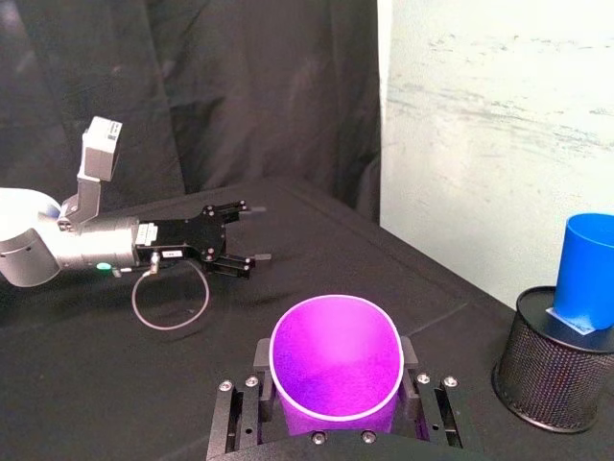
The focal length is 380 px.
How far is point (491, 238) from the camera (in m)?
0.798
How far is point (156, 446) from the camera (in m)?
0.334
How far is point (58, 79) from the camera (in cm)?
66.1
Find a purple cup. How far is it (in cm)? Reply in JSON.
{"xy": [336, 352], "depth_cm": 17.4}
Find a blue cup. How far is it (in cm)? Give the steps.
Position in the image: (585, 285)
Endpoints: (583, 214), (583, 327)
Size in the image = 327 - 214 = 113 px
Real size ~ 9.4 cm
Depth = focal length * real size / size in the image = 380 * 9.4 / 113 = 31.6 cm
